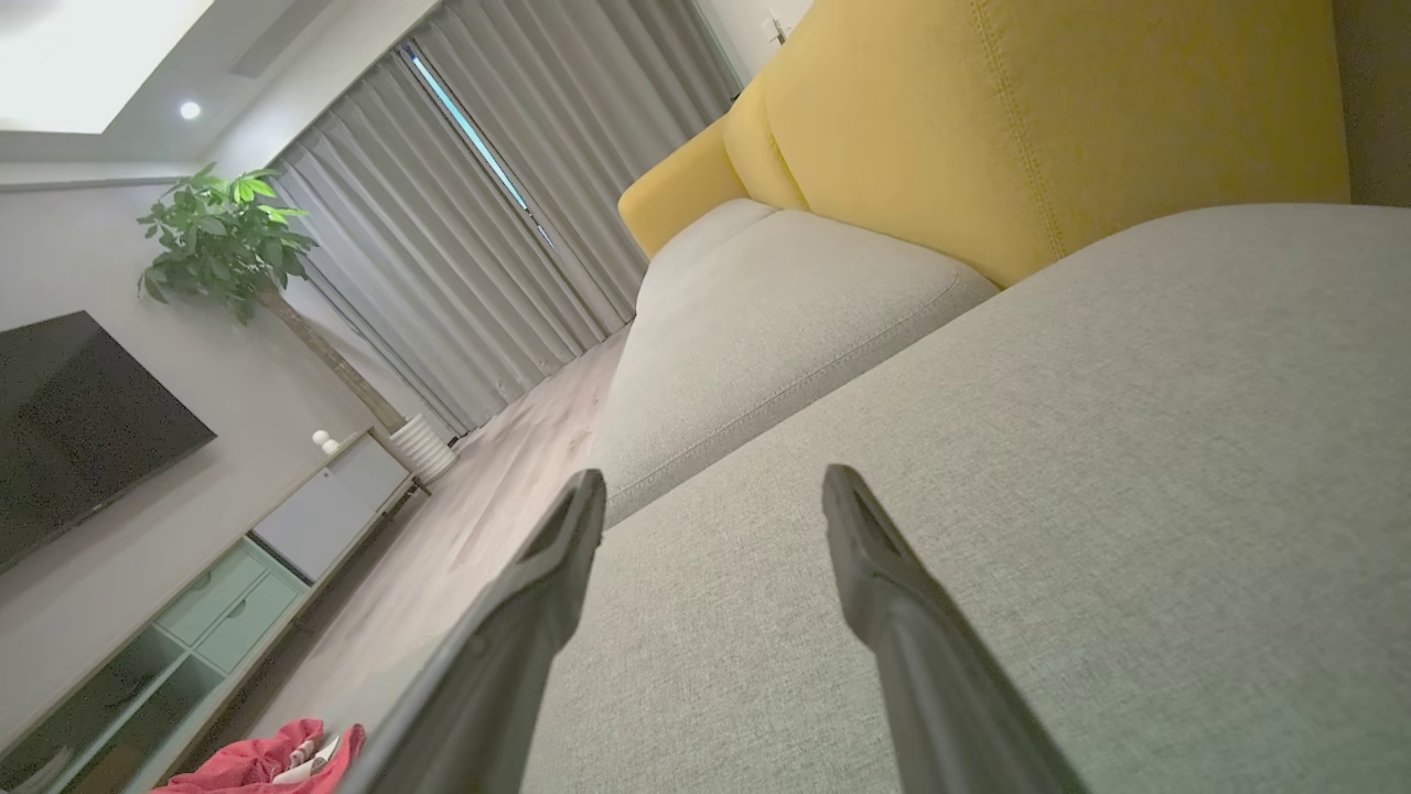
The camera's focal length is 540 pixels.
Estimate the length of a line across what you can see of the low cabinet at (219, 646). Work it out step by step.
Physical size: about 35.0 cm
Opposite edges: (174, 598), (248, 677)
Size in the image = sqrt((248 - 174)^2 + (677 - 598)^2) = 108 px
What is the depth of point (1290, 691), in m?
0.14
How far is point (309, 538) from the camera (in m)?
2.21
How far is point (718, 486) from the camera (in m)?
0.40
